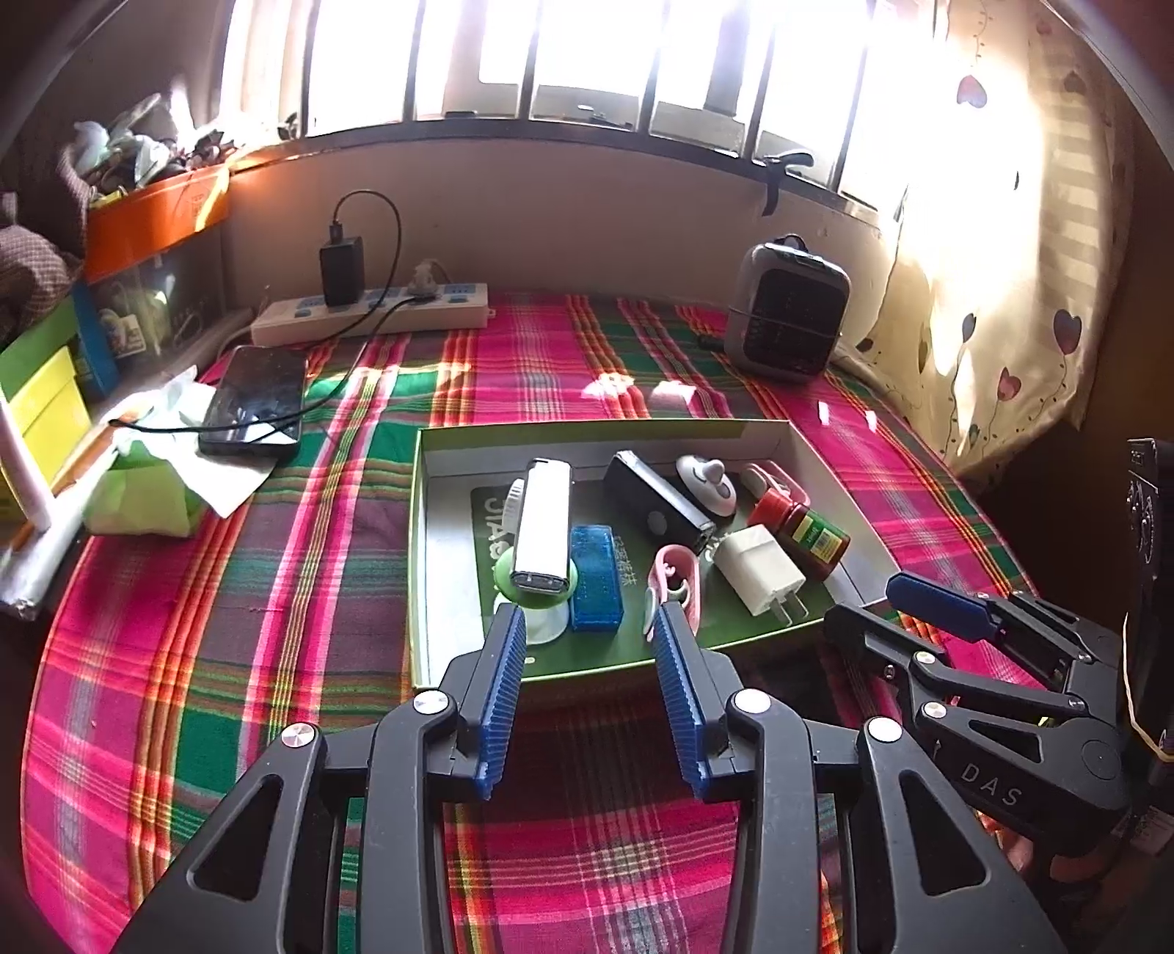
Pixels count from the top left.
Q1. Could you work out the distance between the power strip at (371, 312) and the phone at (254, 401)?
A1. approx. 16.3 cm

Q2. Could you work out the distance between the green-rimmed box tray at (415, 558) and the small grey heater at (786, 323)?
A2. approx. 37.8 cm

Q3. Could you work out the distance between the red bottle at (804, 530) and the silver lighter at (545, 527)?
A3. approx. 13.9 cm

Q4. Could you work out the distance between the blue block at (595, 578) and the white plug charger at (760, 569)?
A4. approx. 8.2 cm

